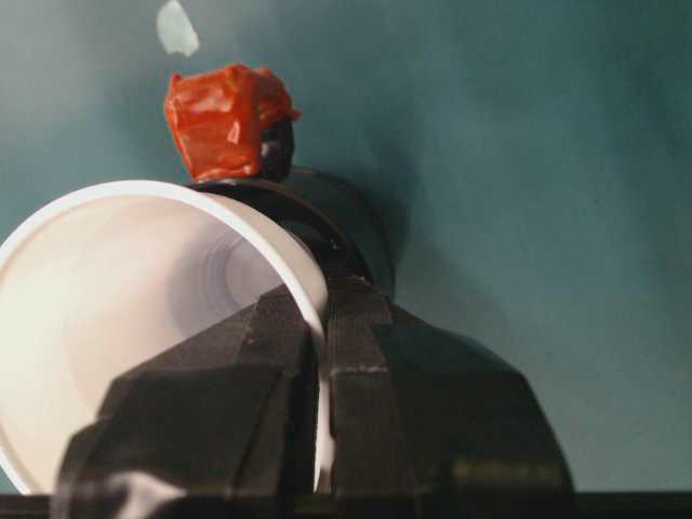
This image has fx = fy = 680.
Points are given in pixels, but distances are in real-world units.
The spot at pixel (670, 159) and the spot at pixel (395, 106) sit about 8.8cm from each other.
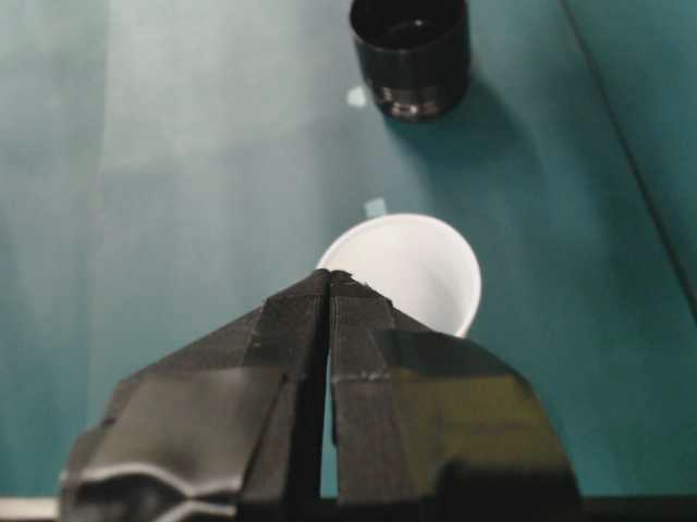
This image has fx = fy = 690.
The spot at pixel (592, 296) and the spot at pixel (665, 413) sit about 7.1cm from each other.
